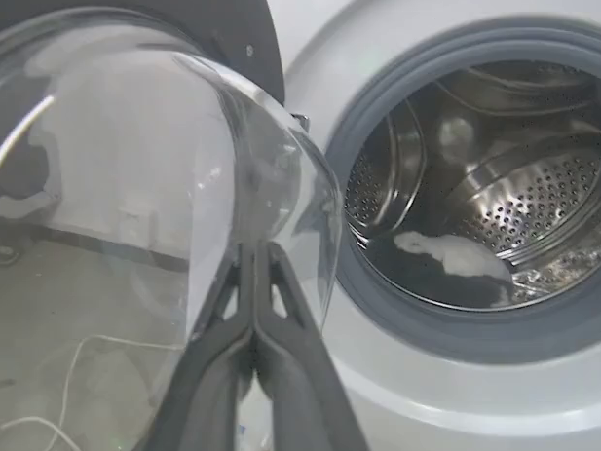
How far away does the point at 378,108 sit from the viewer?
45.1 cm

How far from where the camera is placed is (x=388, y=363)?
21.84 inches

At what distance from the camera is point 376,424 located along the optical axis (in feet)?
1.858

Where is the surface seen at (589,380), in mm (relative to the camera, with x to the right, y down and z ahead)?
(295, 159, 509)

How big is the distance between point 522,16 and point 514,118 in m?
0.389

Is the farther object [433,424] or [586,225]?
[586,225]

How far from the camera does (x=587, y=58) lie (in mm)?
398

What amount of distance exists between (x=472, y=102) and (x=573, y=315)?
0.376m

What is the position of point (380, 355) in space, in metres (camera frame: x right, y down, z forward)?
(0.090, 0.148, 0.554)

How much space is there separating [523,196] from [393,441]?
17.03 inches

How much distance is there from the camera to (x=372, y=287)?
1.738 ft

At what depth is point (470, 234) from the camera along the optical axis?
0.804m

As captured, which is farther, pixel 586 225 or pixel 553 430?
pixel 586 225

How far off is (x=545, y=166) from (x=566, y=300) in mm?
292

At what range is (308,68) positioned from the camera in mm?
449

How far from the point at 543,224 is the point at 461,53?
434mm

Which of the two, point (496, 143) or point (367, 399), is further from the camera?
point (496, 143)

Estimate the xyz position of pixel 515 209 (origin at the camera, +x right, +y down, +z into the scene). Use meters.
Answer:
(0.336, -0.024, 0.779)

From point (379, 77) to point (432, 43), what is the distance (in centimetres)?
5.2

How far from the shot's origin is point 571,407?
0.523 m

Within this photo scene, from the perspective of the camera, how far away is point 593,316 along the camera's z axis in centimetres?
49.0
